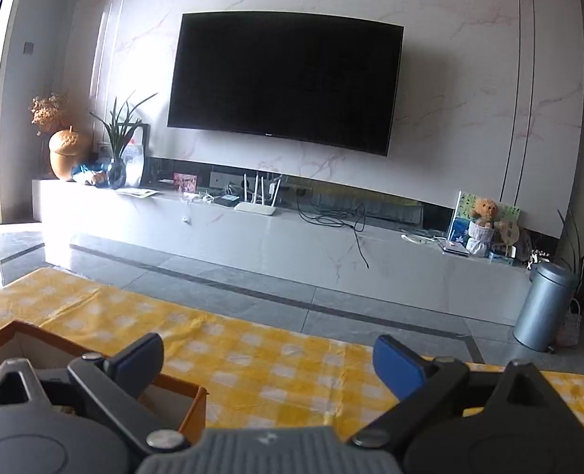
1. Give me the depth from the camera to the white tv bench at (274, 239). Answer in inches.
Roughly 65.5 inches.
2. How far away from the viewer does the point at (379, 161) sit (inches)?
The depth is 67.6 inches.
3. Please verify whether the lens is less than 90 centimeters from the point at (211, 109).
no
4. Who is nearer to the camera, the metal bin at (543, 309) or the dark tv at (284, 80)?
The metal bin is closer.
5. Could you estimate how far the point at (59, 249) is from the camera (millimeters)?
About 1595 millimeters.
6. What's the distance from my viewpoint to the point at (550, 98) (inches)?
Roughly 55.8 inches.
